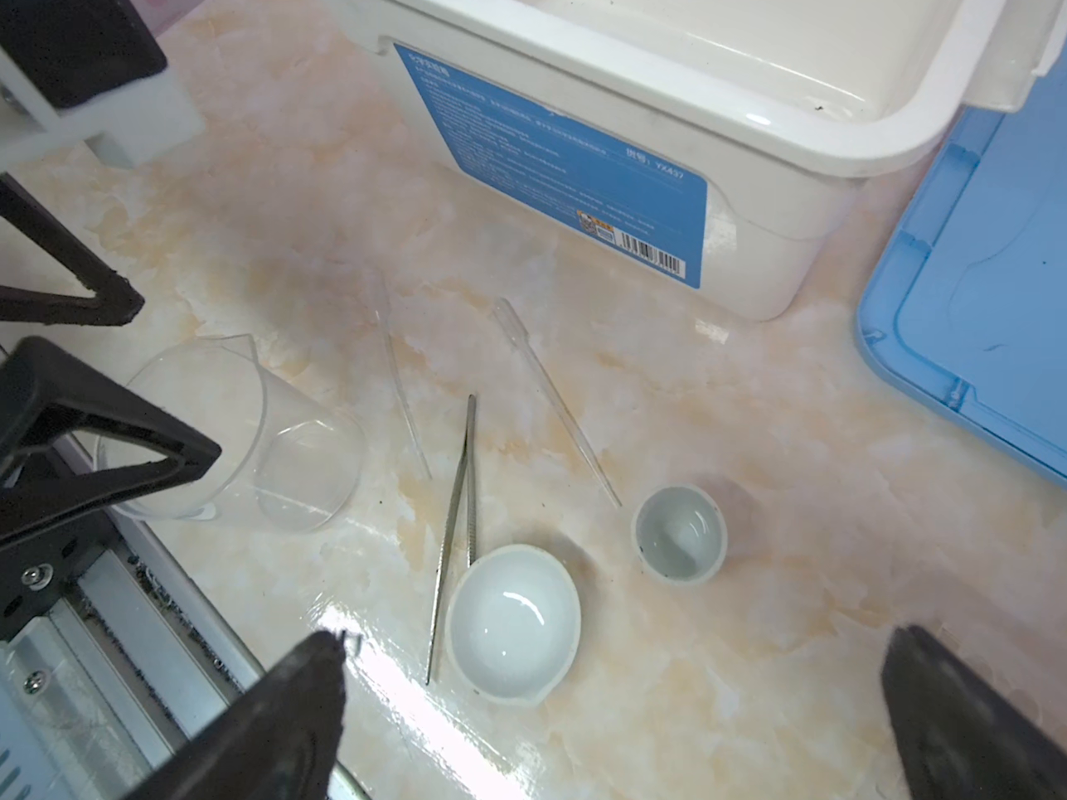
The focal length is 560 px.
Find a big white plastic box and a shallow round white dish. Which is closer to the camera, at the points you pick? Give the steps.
Big white plastic box: pixel (758, 7), depth ≈ 38.2 cm
Shallow round white dish: pixel (514, 622), depth ≈ 28.0 cm
Depths: 28.0 < 38.2
Closer to the camera: shallow round white dish
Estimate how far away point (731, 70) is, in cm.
41.2
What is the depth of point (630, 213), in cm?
29.8
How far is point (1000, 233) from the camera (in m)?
0.339
